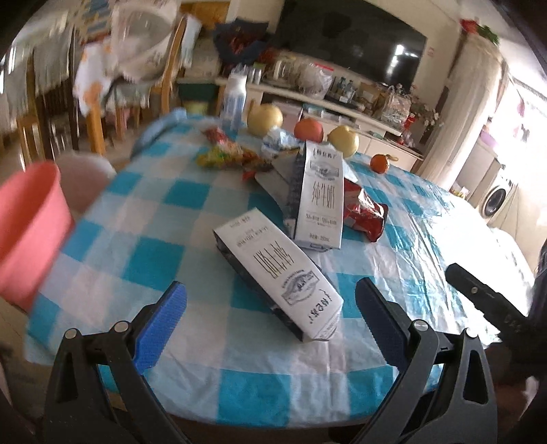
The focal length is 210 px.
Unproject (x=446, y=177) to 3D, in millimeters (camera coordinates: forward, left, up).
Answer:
(1381, -1613, 421)

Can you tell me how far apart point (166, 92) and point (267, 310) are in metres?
1.435

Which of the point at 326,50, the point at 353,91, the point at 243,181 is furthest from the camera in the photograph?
the point at 353,91

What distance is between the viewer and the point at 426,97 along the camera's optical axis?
127.9 centimetres

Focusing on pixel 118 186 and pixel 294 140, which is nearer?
pixel 118 186

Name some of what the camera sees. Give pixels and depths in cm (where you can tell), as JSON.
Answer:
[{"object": "white bottle", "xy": [234, 99], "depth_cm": 38.4}, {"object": "red snack wrapper", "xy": [364, 213], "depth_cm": 26.4}, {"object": "yellow-green wrapper", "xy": [227, 155], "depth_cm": 29.7}, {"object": "pink basin", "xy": [29, 222]}, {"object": "crumpled white bag", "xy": [278, 143], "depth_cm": 37.5}]

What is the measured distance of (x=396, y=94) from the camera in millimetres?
1175

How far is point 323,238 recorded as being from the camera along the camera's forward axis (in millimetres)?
212

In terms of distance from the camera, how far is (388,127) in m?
1.327

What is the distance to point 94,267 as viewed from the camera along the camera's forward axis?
0.147 metres

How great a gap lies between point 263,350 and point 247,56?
1.567m

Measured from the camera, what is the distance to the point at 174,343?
0.130 m

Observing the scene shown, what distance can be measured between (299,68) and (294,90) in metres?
0.189

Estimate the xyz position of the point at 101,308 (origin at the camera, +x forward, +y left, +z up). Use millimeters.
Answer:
(125, 146, -74)

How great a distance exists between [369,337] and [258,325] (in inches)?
4.29

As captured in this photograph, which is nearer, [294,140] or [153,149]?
[153,149]

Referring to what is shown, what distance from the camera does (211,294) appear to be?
169mm

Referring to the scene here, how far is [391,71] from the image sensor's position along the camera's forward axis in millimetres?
1179
